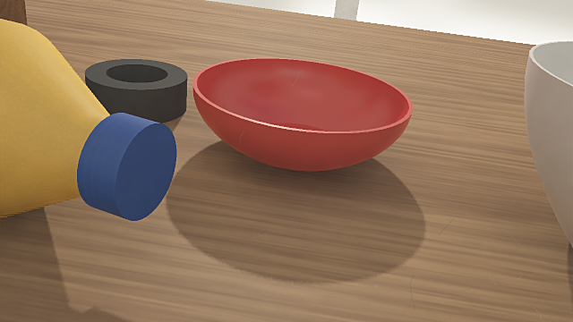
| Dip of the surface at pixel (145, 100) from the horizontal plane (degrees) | 90 |
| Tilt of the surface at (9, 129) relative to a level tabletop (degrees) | 62 |
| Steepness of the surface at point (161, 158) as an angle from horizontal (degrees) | 90 |
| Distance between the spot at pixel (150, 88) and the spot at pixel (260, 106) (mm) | 58 |
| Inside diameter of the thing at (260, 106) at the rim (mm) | 99 |
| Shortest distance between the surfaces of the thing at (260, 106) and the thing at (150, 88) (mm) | 19 |
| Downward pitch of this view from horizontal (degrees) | 26 |
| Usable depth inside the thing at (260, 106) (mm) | 29 |
